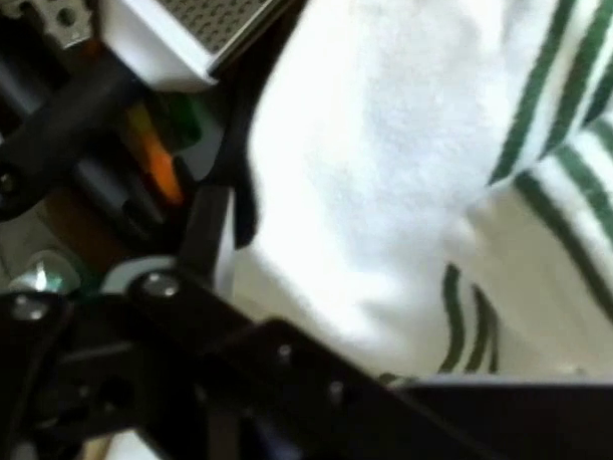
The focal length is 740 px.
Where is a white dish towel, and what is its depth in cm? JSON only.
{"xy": [517, 78], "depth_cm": 22.1}
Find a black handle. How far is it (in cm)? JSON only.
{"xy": [30, 162], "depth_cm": 32.1}
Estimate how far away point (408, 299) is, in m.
0.234
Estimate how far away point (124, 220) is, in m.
0.363
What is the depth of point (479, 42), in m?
0.223
